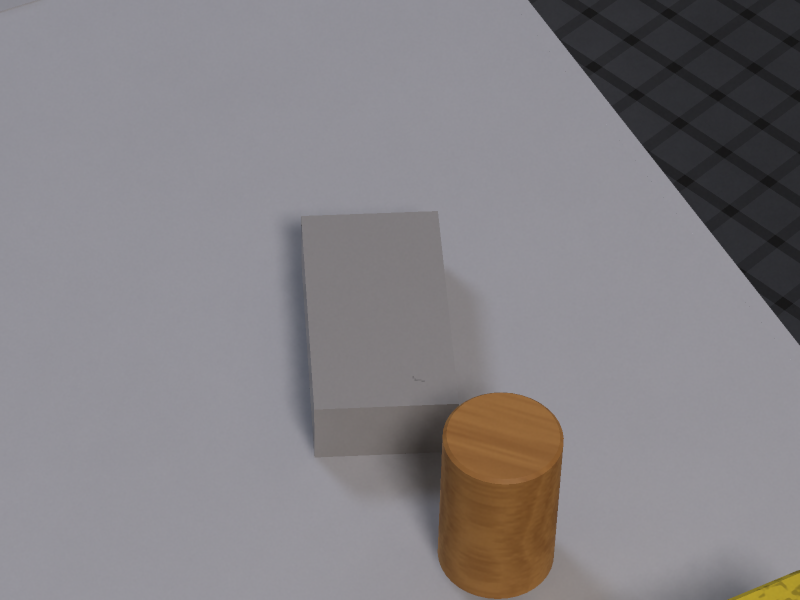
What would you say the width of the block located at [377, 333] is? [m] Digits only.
0.031
